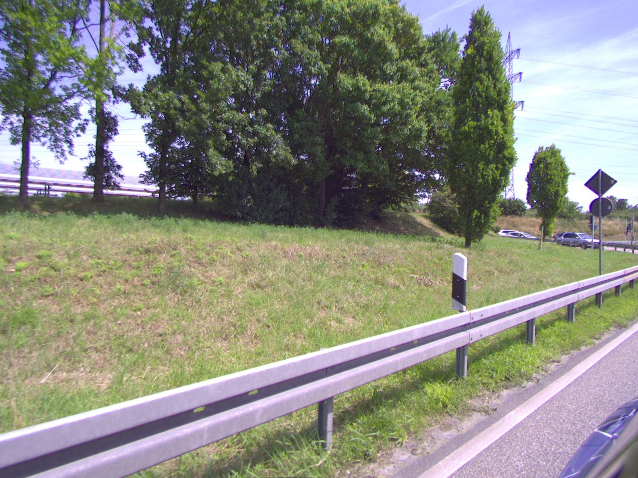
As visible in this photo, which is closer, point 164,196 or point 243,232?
point 243,232

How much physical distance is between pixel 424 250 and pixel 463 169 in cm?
621

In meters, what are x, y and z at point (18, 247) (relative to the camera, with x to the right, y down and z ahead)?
(-5.03, 0.14, 6.25)

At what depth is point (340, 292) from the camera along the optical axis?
8063 millimetres

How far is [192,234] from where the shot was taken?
9.57 meters

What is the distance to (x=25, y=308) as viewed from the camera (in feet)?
15.6

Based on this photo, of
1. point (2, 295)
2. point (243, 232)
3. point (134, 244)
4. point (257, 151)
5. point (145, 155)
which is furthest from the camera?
point (257, 151)

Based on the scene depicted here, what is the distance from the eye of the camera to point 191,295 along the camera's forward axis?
6.51m

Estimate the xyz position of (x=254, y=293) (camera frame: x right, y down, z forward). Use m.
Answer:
(-1.18, 0.96, 7.11)

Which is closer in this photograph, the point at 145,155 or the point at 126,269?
the point at 126,269

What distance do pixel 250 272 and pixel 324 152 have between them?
912 centimetres

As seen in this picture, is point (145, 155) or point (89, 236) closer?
point (89, 236)

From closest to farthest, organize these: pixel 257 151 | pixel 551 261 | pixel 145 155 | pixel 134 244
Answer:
pixel 134 244 < pixel 145 155 < pixel 257 151 < pixel 551 261

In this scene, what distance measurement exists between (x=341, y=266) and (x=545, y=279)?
757cm

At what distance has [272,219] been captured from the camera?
17.8 metres

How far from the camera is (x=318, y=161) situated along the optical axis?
16.8 m

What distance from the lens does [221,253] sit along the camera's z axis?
27.5 feet

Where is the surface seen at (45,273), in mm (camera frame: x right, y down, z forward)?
(-4209, 517, 5801)

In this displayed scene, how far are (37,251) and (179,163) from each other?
10.1 metres

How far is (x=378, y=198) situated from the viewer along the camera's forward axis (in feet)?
81.3

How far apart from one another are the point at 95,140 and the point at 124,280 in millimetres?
11633

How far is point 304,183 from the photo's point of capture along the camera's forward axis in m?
18.8

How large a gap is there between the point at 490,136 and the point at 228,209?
35.9 feet
